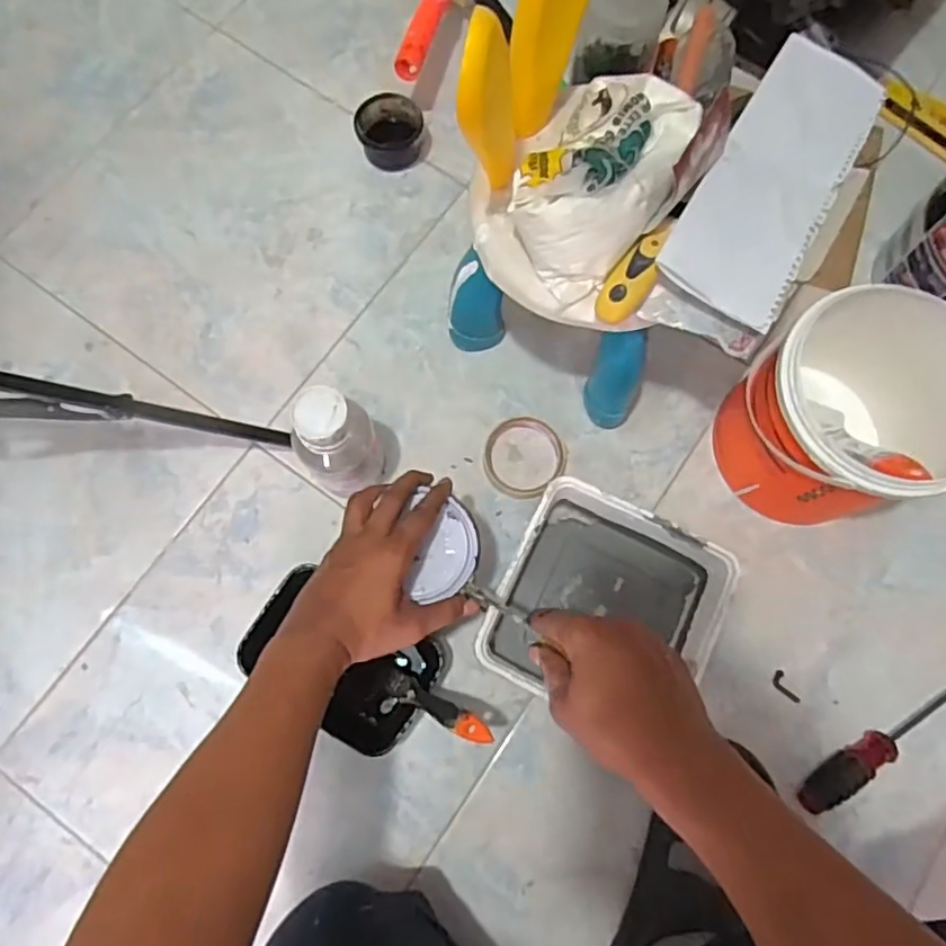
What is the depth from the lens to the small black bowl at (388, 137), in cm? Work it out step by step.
Opposite edges: (388, 92), (388, 172)
True size across the view ≈ 9.4 cm
Size in pixels = 172 − 92 = 80 px
Focal length ≈ 670 px
Depth = focal length × true size ÷ size in pixels = 670 × 9.4 ÷ 80 = 78.7 cm
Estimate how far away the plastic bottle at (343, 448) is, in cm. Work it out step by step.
Opposite edges: (335, 388), (335, 495)
True size across the view ≈ 10.1 cm
Size in pixels = 495 − 388 = 107 px
Depth = focal length × true size ÷ size in pixels = 670 × 10.1 ÷ 107 = 63.2 cm
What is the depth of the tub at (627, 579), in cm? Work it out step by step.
Opposite edges: (510, 566), (710, 657)
True size across the view ≈ 21.4 cm
Size in pixels = √((710 − 510)² + (657 − 566)²) = 220 px
Depth = focal length × true size ÷ size in pixels = 670 × 21.4 ÷ 220 = 65.2 cm
